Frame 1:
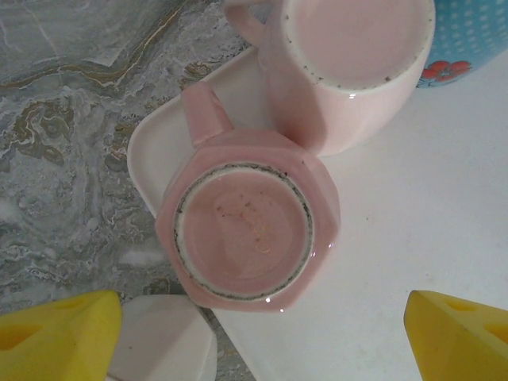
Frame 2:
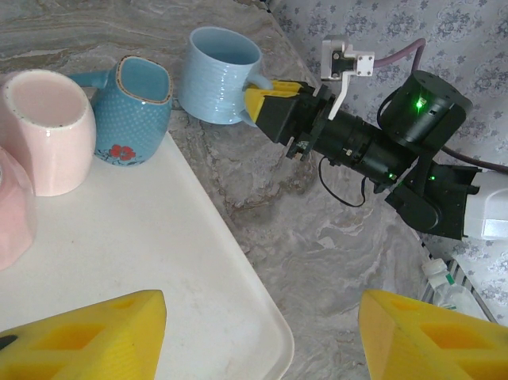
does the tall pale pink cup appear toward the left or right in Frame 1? right
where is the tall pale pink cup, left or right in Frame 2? left
